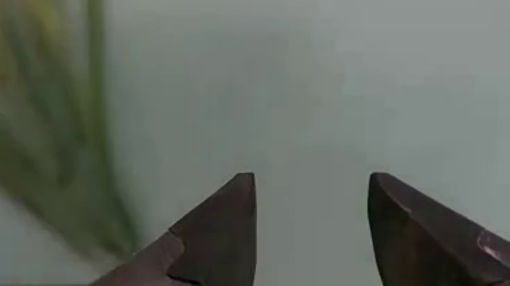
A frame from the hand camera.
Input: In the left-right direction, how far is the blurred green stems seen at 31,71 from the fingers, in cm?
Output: 8 centimetres left
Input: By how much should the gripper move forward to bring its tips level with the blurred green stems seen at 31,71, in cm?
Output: Approx. 3 centimetres
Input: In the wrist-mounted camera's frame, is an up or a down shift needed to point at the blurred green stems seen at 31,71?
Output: Up
